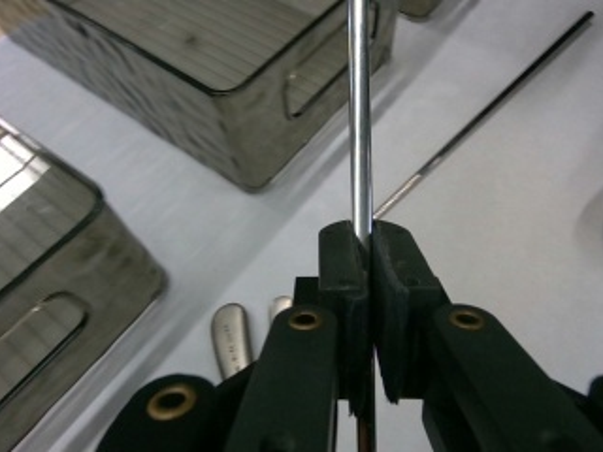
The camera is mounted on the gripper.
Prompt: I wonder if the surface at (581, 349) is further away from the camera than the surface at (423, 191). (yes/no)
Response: no

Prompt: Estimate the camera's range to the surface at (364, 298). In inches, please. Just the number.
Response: 3.1

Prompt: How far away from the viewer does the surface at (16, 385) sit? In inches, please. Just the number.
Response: 6.4

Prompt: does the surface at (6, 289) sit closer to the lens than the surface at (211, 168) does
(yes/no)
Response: yes

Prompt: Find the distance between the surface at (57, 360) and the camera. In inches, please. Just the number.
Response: 6.8

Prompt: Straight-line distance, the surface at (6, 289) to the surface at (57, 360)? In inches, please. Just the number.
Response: 2.0

